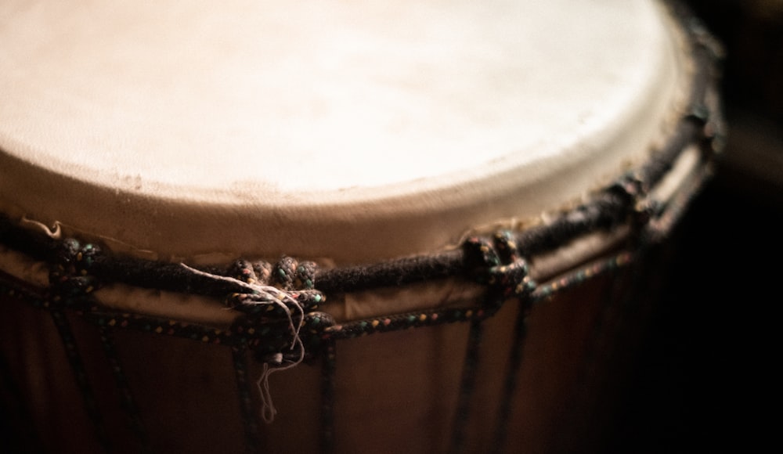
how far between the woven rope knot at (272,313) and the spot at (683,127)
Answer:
It comes to 24.2 centimeters.
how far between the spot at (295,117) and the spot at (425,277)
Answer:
It comes to 9.0 centimeters.
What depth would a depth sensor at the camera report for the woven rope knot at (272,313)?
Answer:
39.2 centimeters from the camera.
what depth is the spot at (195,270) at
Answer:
The depth is 40.0 centimeters.
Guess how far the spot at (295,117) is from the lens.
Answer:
About 44.1 centimeters.
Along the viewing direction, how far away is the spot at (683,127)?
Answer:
51.8 centimeters from the camera.
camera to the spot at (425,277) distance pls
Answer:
41.3 centimeters, roughly.
